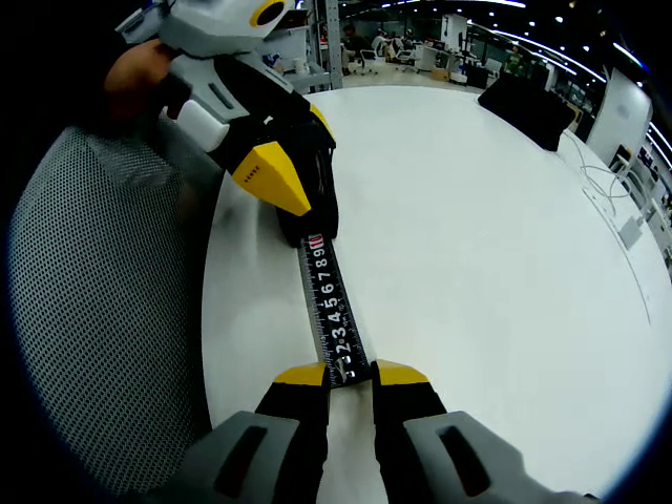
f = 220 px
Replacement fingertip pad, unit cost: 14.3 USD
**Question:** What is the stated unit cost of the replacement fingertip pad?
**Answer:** 14.3 USD

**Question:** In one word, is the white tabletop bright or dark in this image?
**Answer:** Bright

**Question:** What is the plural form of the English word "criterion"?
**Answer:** The plural form of "criterion" is "criteria".

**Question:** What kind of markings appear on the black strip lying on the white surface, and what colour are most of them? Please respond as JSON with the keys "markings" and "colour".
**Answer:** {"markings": "numbers and graduation lines", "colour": "white"}

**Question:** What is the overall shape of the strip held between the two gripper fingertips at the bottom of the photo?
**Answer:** Long, narrow and straight

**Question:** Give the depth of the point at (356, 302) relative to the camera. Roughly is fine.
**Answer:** 0.15 m.

